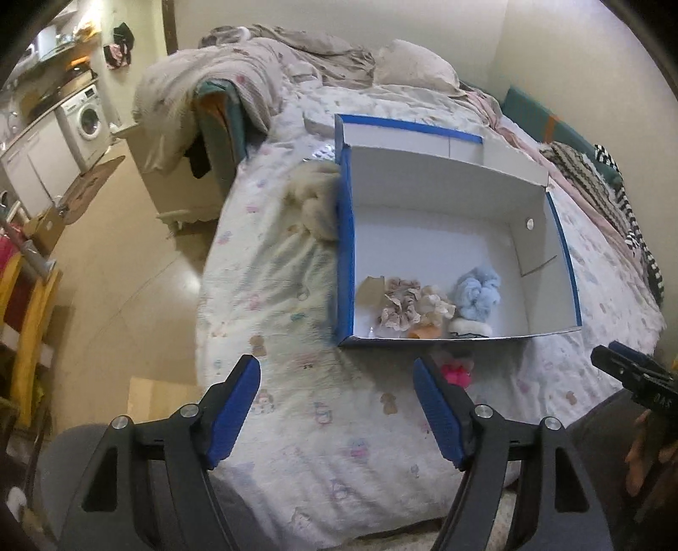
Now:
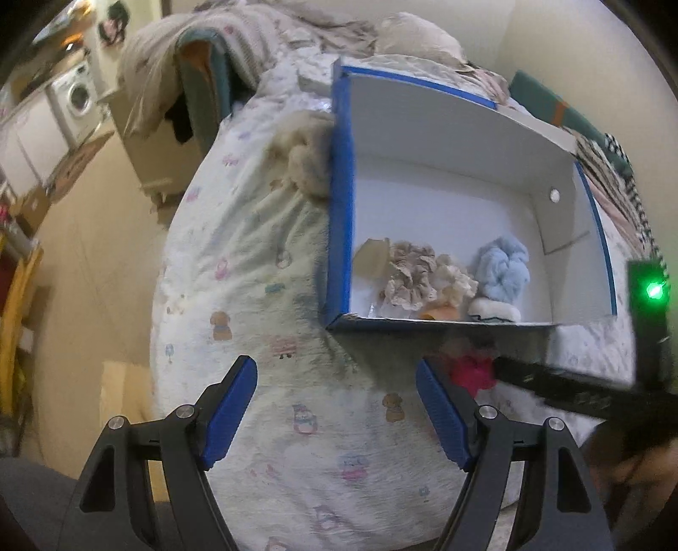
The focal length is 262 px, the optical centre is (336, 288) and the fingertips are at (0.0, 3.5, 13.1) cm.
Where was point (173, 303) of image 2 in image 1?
[216, 329]
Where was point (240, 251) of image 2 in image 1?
[268, 287]
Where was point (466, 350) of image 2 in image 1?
[446, 360]
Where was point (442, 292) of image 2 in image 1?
[425, 316]
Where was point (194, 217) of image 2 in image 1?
[227, 258]
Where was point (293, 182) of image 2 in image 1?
[307, 229]
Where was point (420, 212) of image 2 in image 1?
[409, 251]
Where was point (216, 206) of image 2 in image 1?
[245, 250]
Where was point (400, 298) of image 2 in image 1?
[392, 322]
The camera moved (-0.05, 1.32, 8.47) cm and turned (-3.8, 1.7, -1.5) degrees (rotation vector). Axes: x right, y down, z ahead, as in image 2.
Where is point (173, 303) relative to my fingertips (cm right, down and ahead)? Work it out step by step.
In image 1: (216, 329)
Lens distortion: too large to triangulate
Estimated depth ≈ 23.6 cm
Right of the camera ≈ -17.1 cm
Down from the camera ≈ 1.6 cm
From the fingertips = (right, down, depth) - fingertips = (-17.1, 1.6, 23.6) - (0.0, 3.5, 13.1) = (-17.1, -1.9, 10.5) cm
Would the fingertips close on that exact spot? no
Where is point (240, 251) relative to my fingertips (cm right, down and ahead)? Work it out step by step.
In image 1: (268, 287)
Lens distortion: too large to triangulate
Estimated depth ≈ 27.0 cm
Right of the camera ≈ -10.4 cm
Down from the camera ≈ -4.0 cm
From the fingertips = (right, down, depth) - fingertips = (-10.4, -4.0, 27.0) - (0.0, 3.5, 13.1) = (-10.4, -7.5, 13.9) cm
Would the fingertips close on that exact spot? no
